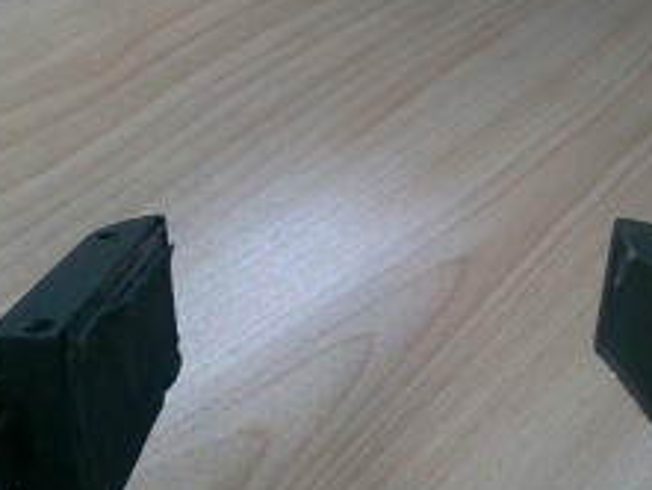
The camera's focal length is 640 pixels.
Depth of the spot at pixel [482, 193] from the viewer? I need it in cm. Roughly is fine.
21 centimeters.
Compute the depth of the spot at pixel [320, 326] in camera coordinates. I need it in cm. Roughly is fine.
18 centimeters.
Calculate the distance from the spot at pixel [184, 402] to the spot at pixel [438, 113]. I need it in cm. Roughly is fine.
13 centimeters.
quick q: the spot at pixel [408, 184] farther from cam than the spot at pixel [184, 402]? Write 1 for yes and 0 for no.
1
Which one is less deep in the scene, the spot at pixel [193, 479] or the spot at pixel [438, 113]?
The spot at pixel [193, 479].
